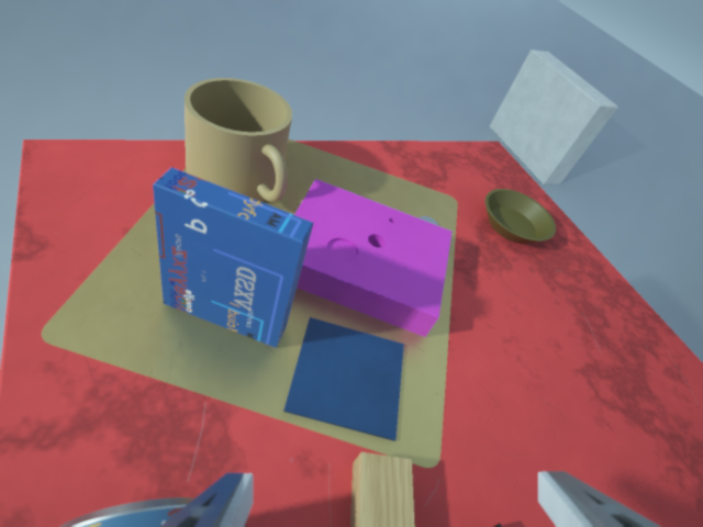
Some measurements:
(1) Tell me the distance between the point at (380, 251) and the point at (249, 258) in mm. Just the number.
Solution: 140
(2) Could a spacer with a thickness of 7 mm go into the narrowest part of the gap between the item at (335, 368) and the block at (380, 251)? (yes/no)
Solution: yes
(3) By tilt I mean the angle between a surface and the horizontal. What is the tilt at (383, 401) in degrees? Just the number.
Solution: 0
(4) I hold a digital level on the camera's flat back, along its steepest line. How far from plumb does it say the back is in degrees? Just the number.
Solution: 46
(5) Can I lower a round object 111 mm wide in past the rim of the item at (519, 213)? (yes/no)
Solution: no
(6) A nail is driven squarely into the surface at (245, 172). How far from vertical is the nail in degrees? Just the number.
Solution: 90
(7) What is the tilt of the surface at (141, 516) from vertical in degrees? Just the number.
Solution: 84
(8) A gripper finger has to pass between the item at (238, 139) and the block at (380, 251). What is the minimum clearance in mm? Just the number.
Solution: 16
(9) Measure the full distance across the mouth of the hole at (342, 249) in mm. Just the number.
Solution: 27
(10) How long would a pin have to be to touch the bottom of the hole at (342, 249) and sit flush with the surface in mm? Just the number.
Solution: 3
